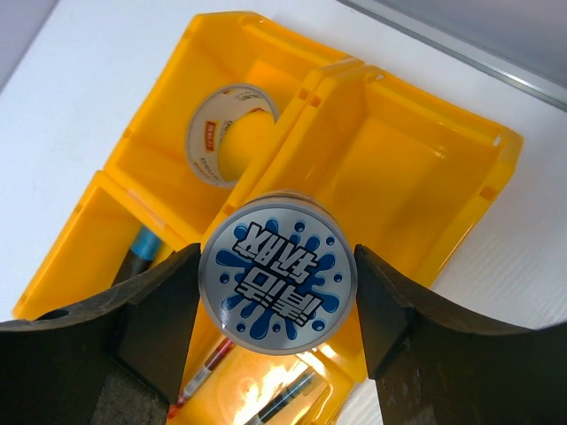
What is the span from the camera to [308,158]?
0.232 metres

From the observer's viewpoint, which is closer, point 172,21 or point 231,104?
point 231,104

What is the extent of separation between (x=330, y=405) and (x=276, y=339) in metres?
0.080

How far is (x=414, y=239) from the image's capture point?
255 millimetres

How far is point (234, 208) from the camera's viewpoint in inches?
8.53

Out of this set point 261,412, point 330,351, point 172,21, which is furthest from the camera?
point 172,21

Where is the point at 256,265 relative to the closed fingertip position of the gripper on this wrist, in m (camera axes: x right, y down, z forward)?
(-0.008, 0.002, -0.014)

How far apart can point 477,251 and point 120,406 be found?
0.781ft

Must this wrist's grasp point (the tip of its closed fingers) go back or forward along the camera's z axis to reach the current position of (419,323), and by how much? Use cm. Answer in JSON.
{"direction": "back", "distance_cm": 7.7}

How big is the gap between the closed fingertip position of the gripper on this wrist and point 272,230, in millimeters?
20

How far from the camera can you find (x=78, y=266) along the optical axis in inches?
11.30

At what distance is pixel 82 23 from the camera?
1.353ft

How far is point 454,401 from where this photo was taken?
2.38 inches

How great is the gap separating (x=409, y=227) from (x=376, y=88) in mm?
102

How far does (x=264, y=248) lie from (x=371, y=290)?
0.043 m

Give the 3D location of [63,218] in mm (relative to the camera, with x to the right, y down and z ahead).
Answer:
(-249, 9, 375)

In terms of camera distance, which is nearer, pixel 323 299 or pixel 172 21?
pixel 323 299

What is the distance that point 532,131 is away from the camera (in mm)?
243

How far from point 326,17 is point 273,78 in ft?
0.237

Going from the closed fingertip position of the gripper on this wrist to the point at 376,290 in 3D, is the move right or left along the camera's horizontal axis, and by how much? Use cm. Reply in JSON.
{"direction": "right", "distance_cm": 3.2}

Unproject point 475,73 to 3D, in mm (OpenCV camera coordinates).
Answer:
(139, -103, 260)

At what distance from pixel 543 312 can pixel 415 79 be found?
0.191m

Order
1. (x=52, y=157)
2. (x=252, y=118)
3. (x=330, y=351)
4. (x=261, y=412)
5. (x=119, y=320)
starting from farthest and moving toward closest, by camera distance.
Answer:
1. (x=52, y=157)
2. (x=252, y=118)
3. (x=261, y=412)
4. (x=330, y=351)
5. (x=119, y=320)

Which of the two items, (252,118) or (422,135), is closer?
(422,135)

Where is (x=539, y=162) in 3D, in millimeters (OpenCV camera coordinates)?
(173, -33, 239)

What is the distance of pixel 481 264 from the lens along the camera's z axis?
0.795 feet

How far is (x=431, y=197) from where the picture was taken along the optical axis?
0.839 feet
